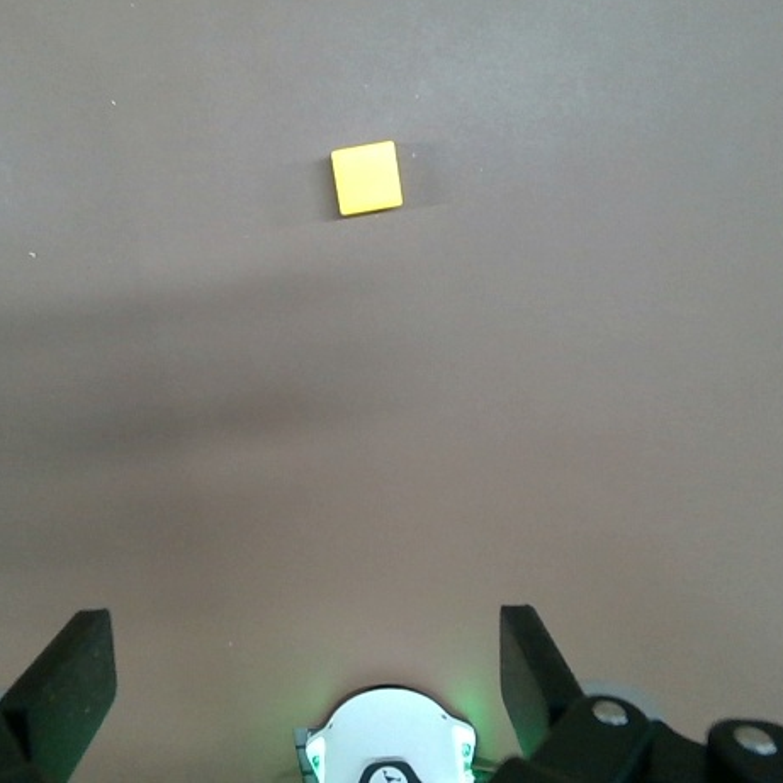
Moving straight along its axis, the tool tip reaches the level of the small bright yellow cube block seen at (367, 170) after 15.1 inches.
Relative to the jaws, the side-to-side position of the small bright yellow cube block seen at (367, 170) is 1.1 inches right.
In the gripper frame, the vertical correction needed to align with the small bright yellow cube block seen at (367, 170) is 7.2 inches up.
